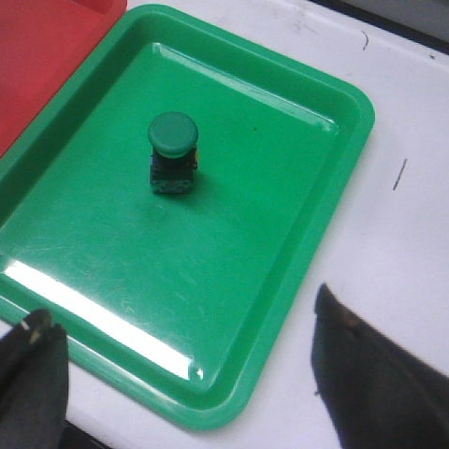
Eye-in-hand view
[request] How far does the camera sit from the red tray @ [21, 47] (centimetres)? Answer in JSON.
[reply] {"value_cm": 46.5}
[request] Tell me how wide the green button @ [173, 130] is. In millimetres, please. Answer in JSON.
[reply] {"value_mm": 36}
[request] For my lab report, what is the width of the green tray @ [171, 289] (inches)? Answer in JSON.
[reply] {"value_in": 10.1}
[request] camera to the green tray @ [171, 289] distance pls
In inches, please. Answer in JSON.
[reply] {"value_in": 14.4}
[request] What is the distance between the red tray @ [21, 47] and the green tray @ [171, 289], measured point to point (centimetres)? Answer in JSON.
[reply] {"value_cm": 29.1}
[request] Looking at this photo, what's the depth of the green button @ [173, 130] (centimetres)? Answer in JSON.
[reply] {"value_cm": 34.0}
